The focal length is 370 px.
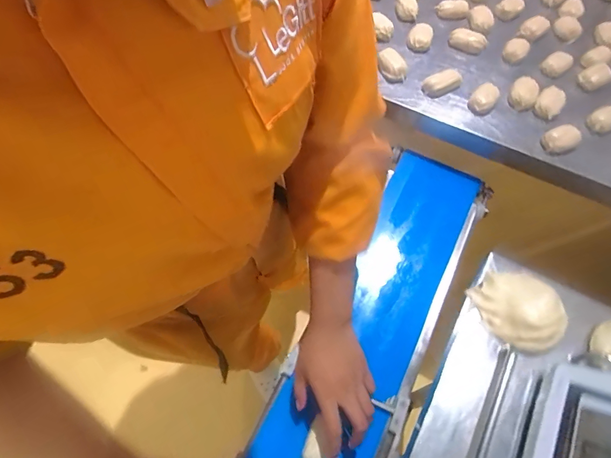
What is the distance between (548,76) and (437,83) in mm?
249

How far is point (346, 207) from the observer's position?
39.8 centimetres

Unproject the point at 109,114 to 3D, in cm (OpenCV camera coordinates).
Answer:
(-8.8, -5.2, 17.7)

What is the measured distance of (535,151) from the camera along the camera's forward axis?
598mm

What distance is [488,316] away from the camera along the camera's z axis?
379mm

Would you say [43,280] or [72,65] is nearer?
[72,65]

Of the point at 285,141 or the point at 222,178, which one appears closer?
the point at 222,178

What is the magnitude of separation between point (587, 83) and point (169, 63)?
0.794m

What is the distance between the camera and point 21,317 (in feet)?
0.697

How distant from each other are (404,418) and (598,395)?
254 mm

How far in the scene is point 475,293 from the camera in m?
0.388

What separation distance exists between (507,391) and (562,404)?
46 mm

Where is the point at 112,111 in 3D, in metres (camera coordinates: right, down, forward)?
(-0.087, -0.053, 0.177)

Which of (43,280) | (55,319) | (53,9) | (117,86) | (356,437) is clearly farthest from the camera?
(356,437)

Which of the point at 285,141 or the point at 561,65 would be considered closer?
the point at 285,141

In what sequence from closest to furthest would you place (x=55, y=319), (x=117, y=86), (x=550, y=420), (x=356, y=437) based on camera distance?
1. (x=117, y=86)
2. (x=55, y=319)
3. (x=550, y=420)
4. (x=356, y=437)

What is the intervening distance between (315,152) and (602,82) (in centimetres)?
62.9

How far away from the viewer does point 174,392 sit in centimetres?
128.8

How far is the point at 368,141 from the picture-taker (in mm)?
355

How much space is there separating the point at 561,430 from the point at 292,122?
0.332 metres

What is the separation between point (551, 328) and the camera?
35.5 cm

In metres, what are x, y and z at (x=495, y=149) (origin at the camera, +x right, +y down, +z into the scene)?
(0.322, -0.135, 0.610)

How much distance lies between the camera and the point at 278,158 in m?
0.258
